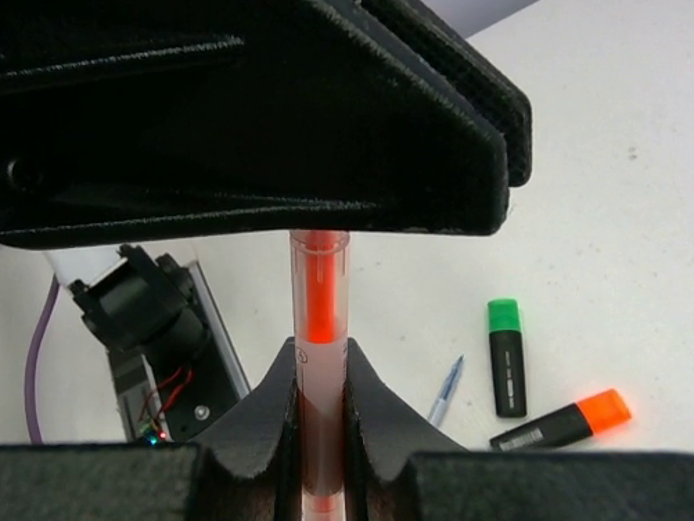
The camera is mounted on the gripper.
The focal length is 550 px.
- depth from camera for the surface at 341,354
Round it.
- 10 cm
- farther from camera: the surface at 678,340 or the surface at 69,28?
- the surface at 678,340
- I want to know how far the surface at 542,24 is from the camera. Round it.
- 74 cm
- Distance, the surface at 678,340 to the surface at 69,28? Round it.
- 49 cm
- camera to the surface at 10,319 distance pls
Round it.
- 63 cm
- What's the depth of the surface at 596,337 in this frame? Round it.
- 47 cm
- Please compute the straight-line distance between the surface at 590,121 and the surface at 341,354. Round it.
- 61 cm
